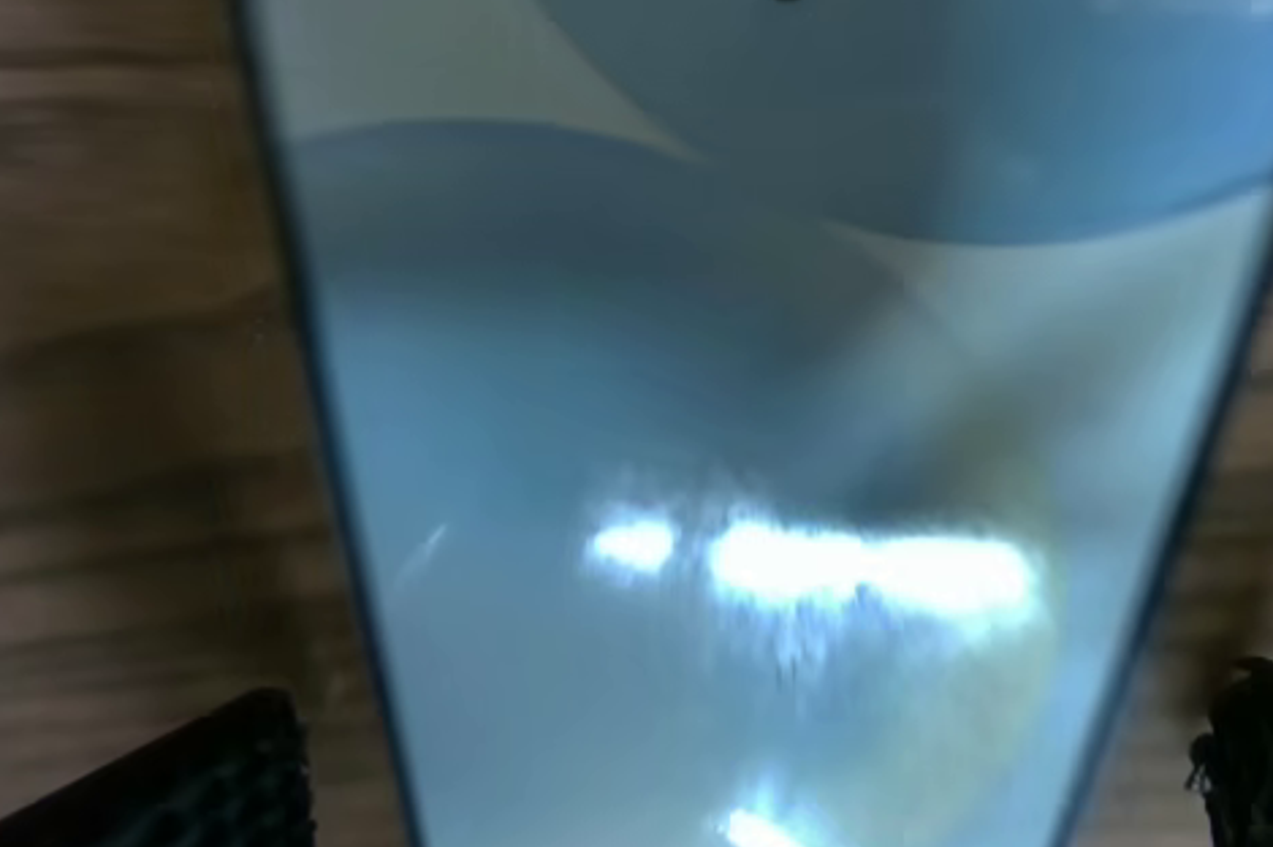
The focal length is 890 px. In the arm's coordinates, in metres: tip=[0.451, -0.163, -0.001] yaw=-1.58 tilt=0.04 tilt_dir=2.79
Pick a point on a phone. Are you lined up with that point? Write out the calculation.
Phone: pixel (788, 223)
Going straight down, the gripper lands at: (723, 725)
Offset right in the image ≈ 0.005 m
Offset up in the image ≈ 0.056 m
Image right, in the arm's axes = (cos(yaw), sin(yaw)) = (cos(-1.58), sin(-1.58)) = (-0.009, -1.000)
Image up, in the arm's axes = (-sin(yaw), cos(yaw)) = (1.000, -0.009)
Move = offset right * image right + offset up * image up = 0.005 * (-0.009, -1.000) + 0.056 * (1.000, -0.009) = (0.056, -0.006) m
Goal = tip + move = (0.451, -0.163) + (0.056, -0.006) = (0.507, -0.169) m
Distance to move = sqrt(0.056^2 + (-0.006)^2) = 0.056 m
Lined up (within 0.02 m)? 0.056 >= 0.02, so no
